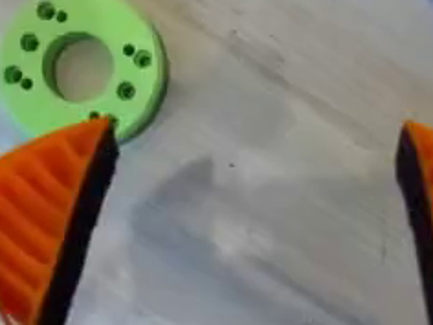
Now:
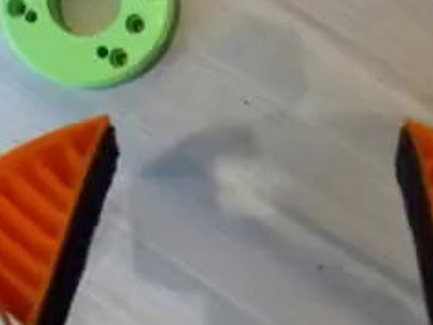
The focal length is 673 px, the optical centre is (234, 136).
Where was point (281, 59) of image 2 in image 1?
[265, 125]
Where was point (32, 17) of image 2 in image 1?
[27, 84]
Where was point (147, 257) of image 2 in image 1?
[135, 318]
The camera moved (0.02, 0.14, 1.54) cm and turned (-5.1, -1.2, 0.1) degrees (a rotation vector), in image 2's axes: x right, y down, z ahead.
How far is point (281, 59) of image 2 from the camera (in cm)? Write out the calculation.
Match in image 1: (265, 125)
Lens distortion: small
Corrected for the turn = (265, 125) rotated by (5.1, 1.2, -0.1) degrees = (279, 65)
Parallax in y = 65 - 59 = 6 px, too small to triangulate
Estimated depth ≈ 35.8 cm
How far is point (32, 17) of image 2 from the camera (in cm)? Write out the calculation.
Match in image 1: (27, 84)
Lens distortion: small
Corrected for the turn = (27, 84) rotated by (5.1, 1.2, -0.1) degrees = (40, 24)
Parallax in x = 40 - 32 = 8 px, too small to triangulate
Estimated depth ≈ 34.4 cm
